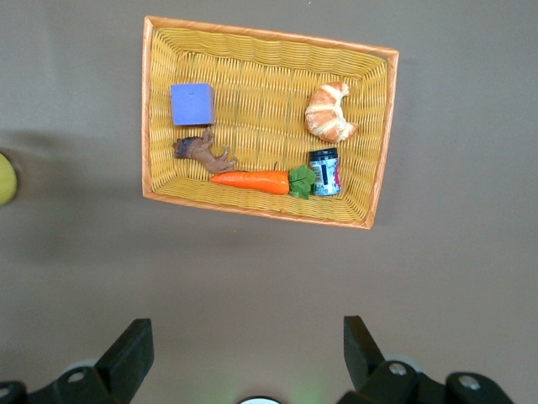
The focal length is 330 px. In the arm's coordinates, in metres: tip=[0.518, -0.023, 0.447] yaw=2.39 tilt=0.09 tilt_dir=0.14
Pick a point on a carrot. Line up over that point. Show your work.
Carrot: pixel (267, 181)
Going straight down, the gripper lands at: (276, 193)
Error right in the picture ≈ -0.014 m
Error up in the picture ≈ 0.022 m
Picture right, in the arm's axes = (cos(yaw), sin(yaw)) = (cos(2.39), sin(2.39)) = (-0.731, 0.683)
Picture up, in the arm's axes = (-sin(yaw), cos(yaw)) = (-0.683, -0.731)
Move = error right * picture right + error up * picture up = -0.014 * (-0.731, 0.683) + 0.022 * (-0.683, -0.731) = (-0.005, -0.026) m
Goal = tip + move = (0.518, -0.023) + (-0.005, -0.026) = (0.513, -0.049) m
Length of the move = sqrt((-0.005)^2 + (-0.026)^2) = 0.026 m
Already lined up (within 0.02 m)? 0.026 >= 0.02, so no
